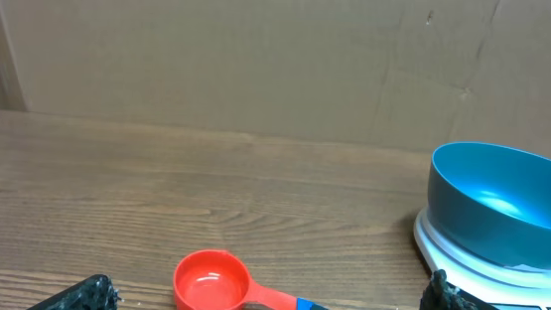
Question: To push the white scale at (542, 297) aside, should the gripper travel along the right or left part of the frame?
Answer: right

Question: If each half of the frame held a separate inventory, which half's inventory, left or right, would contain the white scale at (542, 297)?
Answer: right

